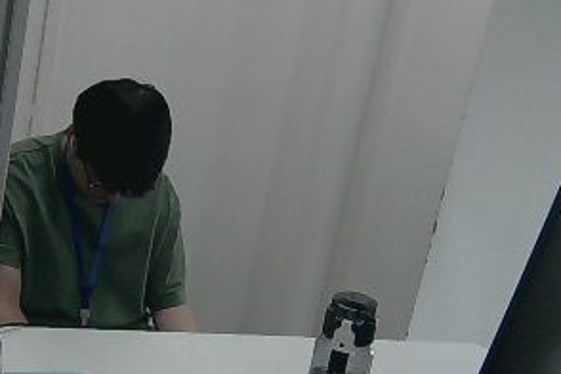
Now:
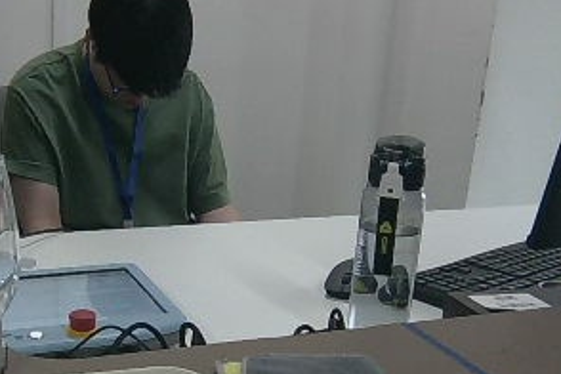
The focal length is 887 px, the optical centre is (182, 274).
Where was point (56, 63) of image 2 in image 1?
[34, 152]
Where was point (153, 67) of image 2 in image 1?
[129, 170]
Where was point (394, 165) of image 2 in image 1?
[347, 322]
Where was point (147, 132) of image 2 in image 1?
[115, 227]
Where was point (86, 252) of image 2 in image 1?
[44, 355]
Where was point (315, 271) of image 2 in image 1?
out of view
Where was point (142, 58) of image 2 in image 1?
[118, 162]
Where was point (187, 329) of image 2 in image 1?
out of view
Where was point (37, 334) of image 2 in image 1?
out of view
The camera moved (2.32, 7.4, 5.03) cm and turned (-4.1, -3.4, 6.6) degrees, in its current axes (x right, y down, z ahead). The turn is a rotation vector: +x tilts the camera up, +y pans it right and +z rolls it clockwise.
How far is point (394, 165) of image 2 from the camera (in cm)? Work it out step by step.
Same point in image 1: (347, 322)
Lens distortion: small
Corrected for the turn = (347, 322) rotated by (4.1, 3.4, -6.6) degrees = (403, 236)
Shift in y = 236 − 165 = 71 px
Pixels from centre = 236 − 274 = -38 px
Depth = (focal length × move down − pixels from centre × move ahead) / shift = (887 × 7.4 − (-38) × 5.03) / 71 = (6563.8 − (-191.14)) / 71 = 6754.94 / 71 = 95.1 cm
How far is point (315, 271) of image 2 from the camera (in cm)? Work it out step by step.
Same point in image 1: out of view, so can't triangulate
Depth by eye ≈ 127.9 cm
